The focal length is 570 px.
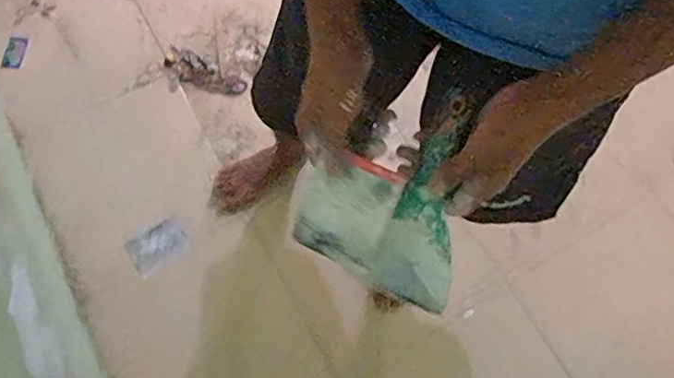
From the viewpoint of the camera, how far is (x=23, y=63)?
133.5cm

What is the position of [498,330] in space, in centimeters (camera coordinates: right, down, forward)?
(32.6, 28.4, 126.1)

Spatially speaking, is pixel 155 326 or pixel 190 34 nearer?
pixel 155 326

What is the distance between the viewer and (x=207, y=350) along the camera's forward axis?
3.916ft

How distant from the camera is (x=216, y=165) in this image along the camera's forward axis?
1291 millimetres

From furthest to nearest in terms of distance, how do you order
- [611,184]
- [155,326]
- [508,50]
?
1. [611,184]
2. [155,326]
3. [508,50]

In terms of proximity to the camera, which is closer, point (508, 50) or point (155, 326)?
point (508, 50)

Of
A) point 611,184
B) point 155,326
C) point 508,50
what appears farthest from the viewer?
point 611,184

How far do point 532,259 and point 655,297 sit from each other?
0.978ft

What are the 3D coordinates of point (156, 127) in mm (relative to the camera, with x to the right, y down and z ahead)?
(-427, -146, 1313)

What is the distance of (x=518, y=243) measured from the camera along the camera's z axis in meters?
1.30

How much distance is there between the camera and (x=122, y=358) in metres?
1.15

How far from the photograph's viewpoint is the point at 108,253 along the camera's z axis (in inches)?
47.39

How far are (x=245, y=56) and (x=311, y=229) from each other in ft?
3.11

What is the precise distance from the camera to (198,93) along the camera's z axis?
135.9 cm

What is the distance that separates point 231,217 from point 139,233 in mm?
199

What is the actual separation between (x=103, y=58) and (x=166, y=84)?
179mm

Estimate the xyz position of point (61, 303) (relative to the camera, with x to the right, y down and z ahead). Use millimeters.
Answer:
(-545, 223, 1127)

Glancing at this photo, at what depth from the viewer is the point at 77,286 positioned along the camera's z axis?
116.5 centimetres

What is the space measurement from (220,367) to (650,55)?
100.0 cm

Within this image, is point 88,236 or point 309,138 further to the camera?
point 88,236

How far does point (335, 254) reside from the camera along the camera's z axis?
54.6cm

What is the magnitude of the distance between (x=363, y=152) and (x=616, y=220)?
3.424 feet
